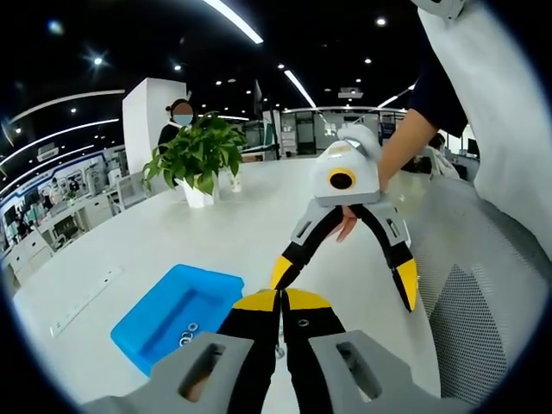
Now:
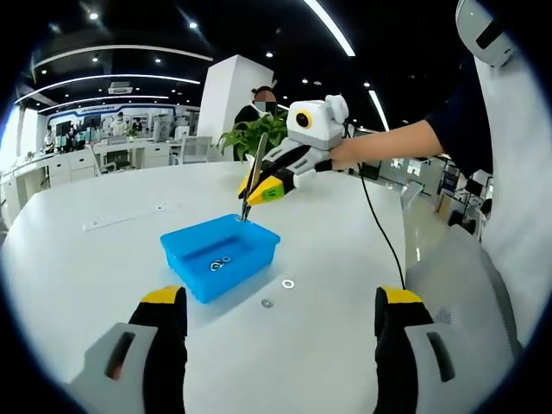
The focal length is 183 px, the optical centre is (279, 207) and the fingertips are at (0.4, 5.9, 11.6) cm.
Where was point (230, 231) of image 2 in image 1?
[184, 287]
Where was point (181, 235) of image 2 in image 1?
[133, 319]
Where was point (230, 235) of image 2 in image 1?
[185, 292]
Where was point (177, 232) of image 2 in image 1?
[126, 317]
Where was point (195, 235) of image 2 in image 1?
[147, 309]
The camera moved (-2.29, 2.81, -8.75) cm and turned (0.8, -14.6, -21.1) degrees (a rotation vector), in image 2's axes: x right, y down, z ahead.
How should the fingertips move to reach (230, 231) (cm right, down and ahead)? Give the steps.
Same point in image 1: (184, 287)
Lens distortion: too large to triangulate
Depth ≈ 35.8 cm
Right of the camera ≈ -9.9 cm
Down from the camera ≈ 4.8 cm
From the fingertips = (right, down, depth) − fingertips = (-9.9, 4.8, 35.8) − (0.4, 5.9, 11.6) = (-10.3, -1.1, 24.2) cm
If I closed now, would that point be between the fingertips? no
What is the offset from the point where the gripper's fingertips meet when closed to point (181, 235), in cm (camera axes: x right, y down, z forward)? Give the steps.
Same point in image 1: (133, 319)
Lens distortion: too large to triangulate
Depth ≈ 26.8 cm
Right of the camera ≈ -16.2 cm
Down from the camera ≈ 4.6 cm
From the fingertips = (right, down, depth) − fingertips = (-16.2, 4.6, 26.8) − (0.4, 5.9, 11.6) = (-16.6, -1.3, 15.2) cm
If I closed now, would that point be between the fingertips? no
